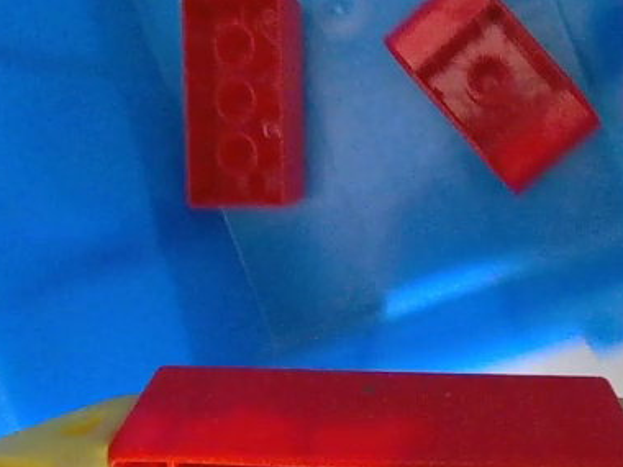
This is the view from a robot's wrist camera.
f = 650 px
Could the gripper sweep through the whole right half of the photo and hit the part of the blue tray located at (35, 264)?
no
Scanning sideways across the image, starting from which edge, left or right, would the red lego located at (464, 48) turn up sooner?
right
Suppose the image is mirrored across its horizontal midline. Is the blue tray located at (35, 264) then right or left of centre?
left
